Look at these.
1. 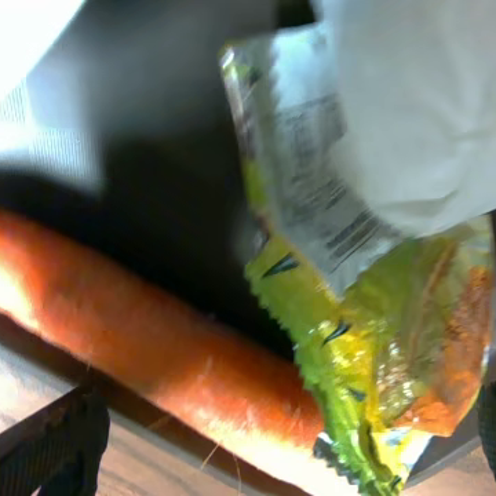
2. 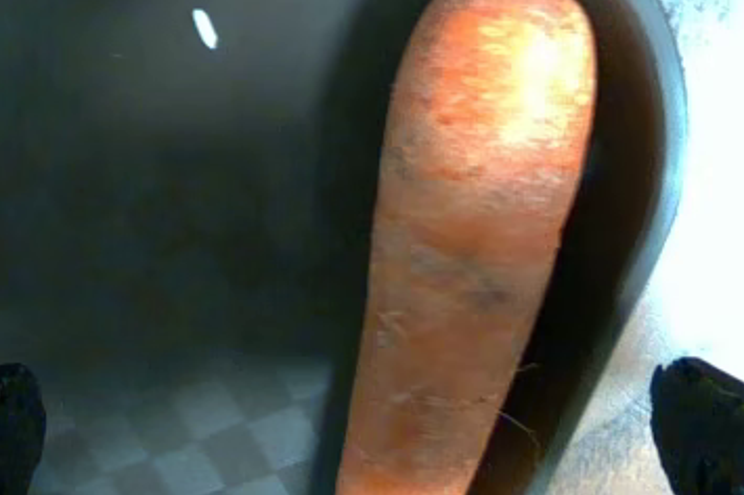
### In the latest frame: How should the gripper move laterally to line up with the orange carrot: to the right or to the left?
right

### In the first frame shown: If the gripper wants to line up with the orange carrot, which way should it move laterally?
left

